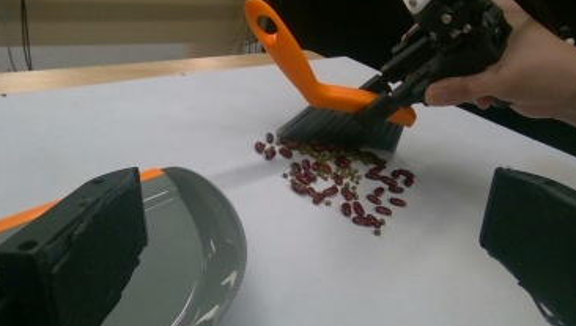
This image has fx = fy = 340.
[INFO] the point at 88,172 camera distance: 26.0 centimeters
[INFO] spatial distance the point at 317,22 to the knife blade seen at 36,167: no knife blade in this image
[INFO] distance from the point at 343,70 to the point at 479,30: 39.6 centimeters
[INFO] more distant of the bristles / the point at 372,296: the bristles
